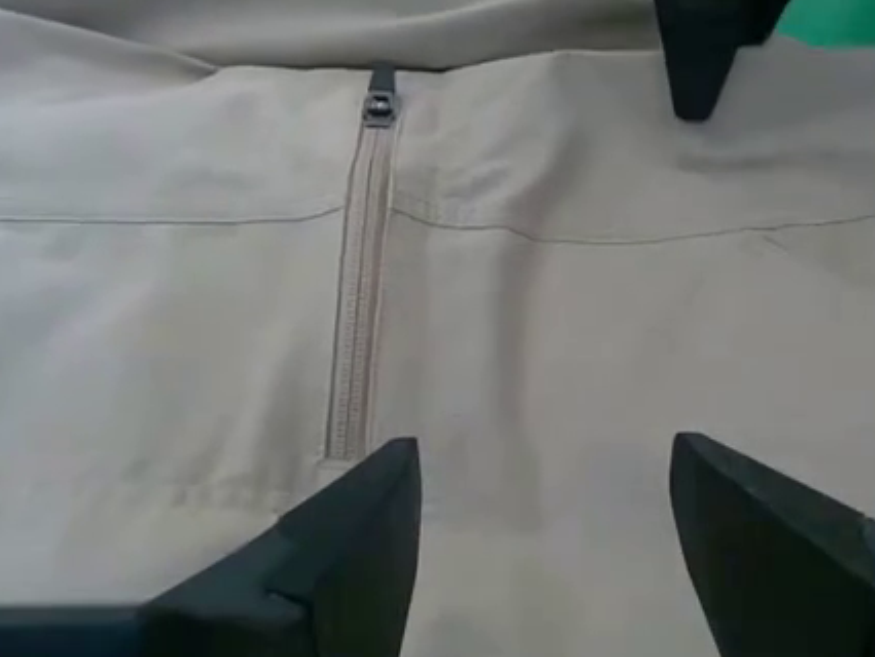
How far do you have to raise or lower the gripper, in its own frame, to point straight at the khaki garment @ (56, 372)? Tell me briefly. You'd move 24 mm down.
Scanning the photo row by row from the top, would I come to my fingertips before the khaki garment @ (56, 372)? No.
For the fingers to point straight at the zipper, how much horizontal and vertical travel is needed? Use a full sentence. The horizontal and vertical correction to target the zipper is 53 mm to the left and 38 mm up.
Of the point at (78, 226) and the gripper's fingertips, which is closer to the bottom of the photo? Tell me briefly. The gripper's fingertips are nearer the bottom of the photo than the point at (78, 226).
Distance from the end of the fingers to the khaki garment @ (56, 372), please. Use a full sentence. From the end effector fingertips to the khaki garment it is 190 mm.
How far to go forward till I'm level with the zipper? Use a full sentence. To be level with the zipper, the gripper must still advance 173 mm.
